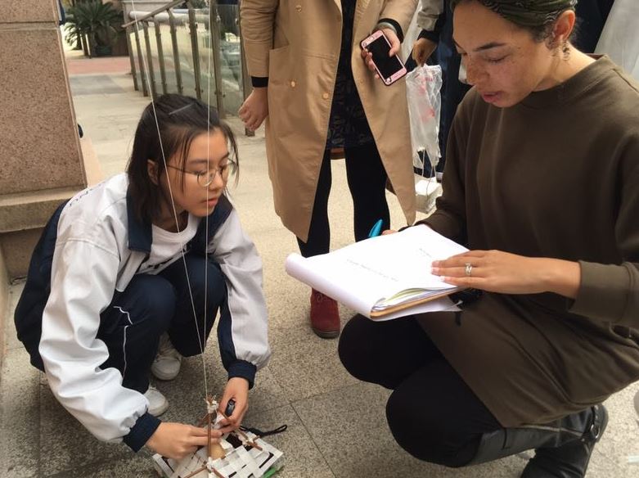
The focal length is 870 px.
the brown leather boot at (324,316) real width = 0.07 metres
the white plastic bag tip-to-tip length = 0.34 metres
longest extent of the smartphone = 0.12 metres
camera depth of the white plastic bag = 2.82 metres
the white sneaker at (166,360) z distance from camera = 2.02 metres
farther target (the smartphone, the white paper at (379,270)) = the smartphone
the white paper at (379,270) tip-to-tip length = 0.33 metres
